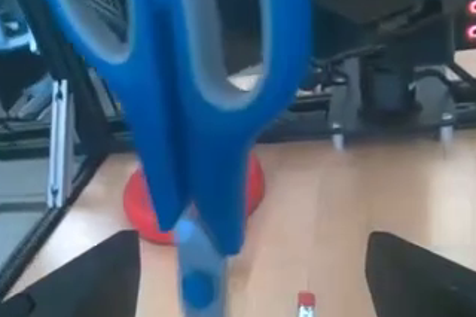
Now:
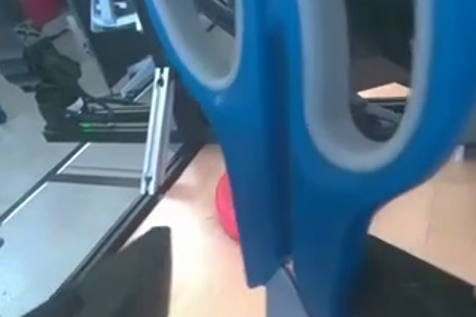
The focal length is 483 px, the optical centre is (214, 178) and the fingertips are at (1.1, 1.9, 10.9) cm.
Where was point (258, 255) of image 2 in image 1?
[166, 201]
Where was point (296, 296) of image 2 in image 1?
[200, 231]
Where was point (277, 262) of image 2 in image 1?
[181, 205]
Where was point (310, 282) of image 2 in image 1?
[209, 214]
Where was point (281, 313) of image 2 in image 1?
[190, 254]
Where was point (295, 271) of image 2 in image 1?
[197, 209]
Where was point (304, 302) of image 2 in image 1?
[206, 233]
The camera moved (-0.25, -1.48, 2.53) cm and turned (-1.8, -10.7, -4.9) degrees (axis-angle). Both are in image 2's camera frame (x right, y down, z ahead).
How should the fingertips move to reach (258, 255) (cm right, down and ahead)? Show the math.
In image 1: (166, 201)
Lens distortion: small
Corrected for the turn = (166, 201) rotated by (1.8, 10.7, 4.9) degrees = (255, 185)
Shift in y = 185 − 255 = -70 px
Pixels from centre = 185 − 178 = 7 px
Depth = (focal length × move down − pixels from centre × move ahead) ÷ shift = (483 × (-1.48) − 7 × 2.53) ÷ (-70) = (-714.84 − 17.71) ÷ (-70) = -732.55 ÷ (-70) = 10.5 cm
Right of the camera = (x − centre x) × depth ÷ focal length = (258 − 214) × 10.5 ÷ 483 = 1.0 cm
Down from the camera = (y − centre y) × depth ÷ focal length = (255 − 178) × 10.5 ÷ 483 = 1.7 cm
From the fingertips = (right, down, depth) − fingertips = (1.0, 1.7, 10.5) − (1.1, 1.9, 10.9) = (-0.1, -0.2, -0.4) cm
Between the fingers? yes
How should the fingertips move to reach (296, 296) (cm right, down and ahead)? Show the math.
In image 1: (200, 231)
Lens distortion: small
Corrected for the turn = (200, 231) rotated by (1.8, 10.7, 4.9) degrees = (287, 219)
Shift in y = 219 − 296 = -77 px
Pixels from centre = 219 − 178 = 41 px
Depth = (focal length × move down − pixels from centre × move ahead) ÷ shift = (483 × (-1.48) − 41 × 2.53) ÷ (-77) = (-714.84 − 103.73) ÷ (-77) = -818.57 ÷ (-77) = 10.6 cm
Right of the camera = (x − centre x) × depth ÷ focal length = (296 − 214) × 10.6 ÷ 483 = 1.8 cm
Down from the camera = (y − centre y) × depth ÷ focal length = (296 − 178) × 10.6 ÷ 483 = 2.6 cm
From the fingertips = (right, down, depth) − fingertips = (1.8, 2.6, 10.6) − (1.1, 1.9, 10.9) = (0.7, 0.7, -0.3) cm
Between the fingers? yes
